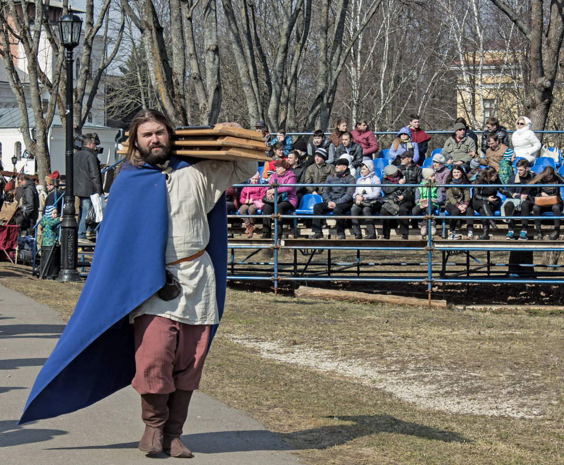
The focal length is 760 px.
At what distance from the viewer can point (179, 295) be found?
410 centimetres

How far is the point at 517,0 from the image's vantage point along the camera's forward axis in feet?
91.8

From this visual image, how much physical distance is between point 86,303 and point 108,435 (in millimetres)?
1035

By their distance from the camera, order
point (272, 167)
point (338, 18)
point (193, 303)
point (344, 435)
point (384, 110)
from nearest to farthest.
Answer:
point (193, 303), point (344, 435), point (272, 167), point (338, 18), point (384, 110)

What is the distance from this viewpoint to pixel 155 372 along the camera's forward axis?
4031mm

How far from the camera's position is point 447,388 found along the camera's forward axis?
21.7 ft

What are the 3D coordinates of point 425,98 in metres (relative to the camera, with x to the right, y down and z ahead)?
(7.15, -6.66, 37.84)

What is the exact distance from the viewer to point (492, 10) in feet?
106

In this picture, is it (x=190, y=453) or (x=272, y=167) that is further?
(x=272, y=167)

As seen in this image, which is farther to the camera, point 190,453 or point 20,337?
point 20,337

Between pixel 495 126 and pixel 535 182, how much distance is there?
1904mm

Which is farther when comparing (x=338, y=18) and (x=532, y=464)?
(x=338, y=18)

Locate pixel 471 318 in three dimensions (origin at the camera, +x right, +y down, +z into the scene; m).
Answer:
(2.60, 1.18, 10.45)

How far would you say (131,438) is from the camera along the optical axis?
466 centimetres

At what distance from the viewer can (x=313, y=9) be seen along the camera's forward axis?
31.9 metres

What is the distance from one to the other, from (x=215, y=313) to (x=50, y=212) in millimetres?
10565

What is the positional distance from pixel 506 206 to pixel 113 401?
8291mm

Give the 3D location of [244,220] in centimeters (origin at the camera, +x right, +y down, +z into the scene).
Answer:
(-66, -21, 1331)

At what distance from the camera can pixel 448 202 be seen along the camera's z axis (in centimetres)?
1227

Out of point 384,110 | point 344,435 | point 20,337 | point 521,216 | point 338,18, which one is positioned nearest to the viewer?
point 344,435

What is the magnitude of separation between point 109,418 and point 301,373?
2260 mm

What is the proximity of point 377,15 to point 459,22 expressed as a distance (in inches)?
222

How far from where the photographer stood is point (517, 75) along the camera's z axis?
30.3 meters
